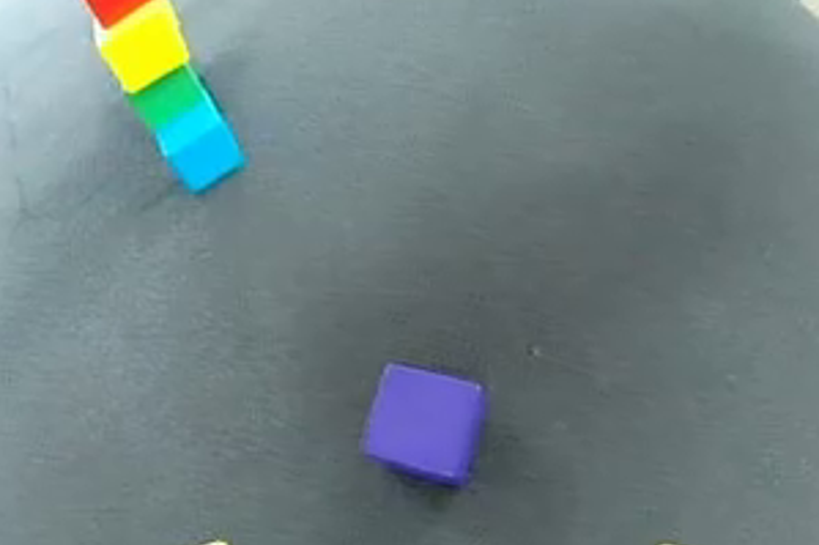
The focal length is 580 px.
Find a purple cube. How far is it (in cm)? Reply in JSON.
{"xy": [423, 428], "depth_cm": 17.2}
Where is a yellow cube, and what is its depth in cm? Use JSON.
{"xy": [143, 45], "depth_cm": 18.5}
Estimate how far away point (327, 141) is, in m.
0.254
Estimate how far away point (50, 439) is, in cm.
21.7
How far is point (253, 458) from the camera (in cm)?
20.5
